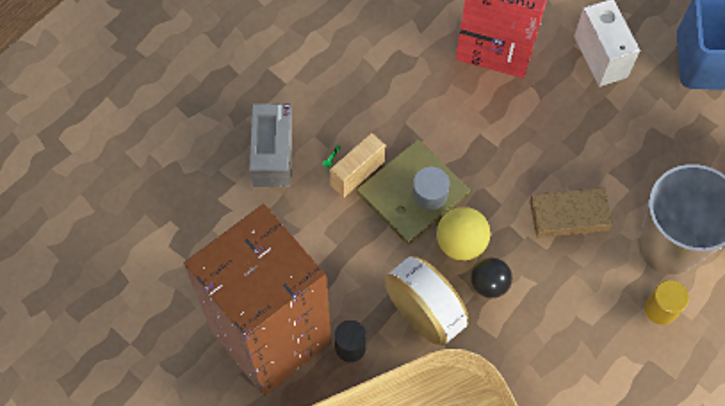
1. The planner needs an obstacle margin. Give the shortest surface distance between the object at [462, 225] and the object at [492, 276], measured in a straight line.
0.006 m
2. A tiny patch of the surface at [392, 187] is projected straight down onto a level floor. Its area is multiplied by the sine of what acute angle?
90°
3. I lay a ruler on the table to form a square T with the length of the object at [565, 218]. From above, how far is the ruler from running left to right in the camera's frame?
83°
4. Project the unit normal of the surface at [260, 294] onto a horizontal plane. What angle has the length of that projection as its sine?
0°
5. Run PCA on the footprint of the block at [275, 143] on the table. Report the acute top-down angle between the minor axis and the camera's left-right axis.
0°
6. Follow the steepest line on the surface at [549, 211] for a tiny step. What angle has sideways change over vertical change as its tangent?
90°
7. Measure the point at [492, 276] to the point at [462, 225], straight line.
0.057 m
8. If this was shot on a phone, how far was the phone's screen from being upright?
66°
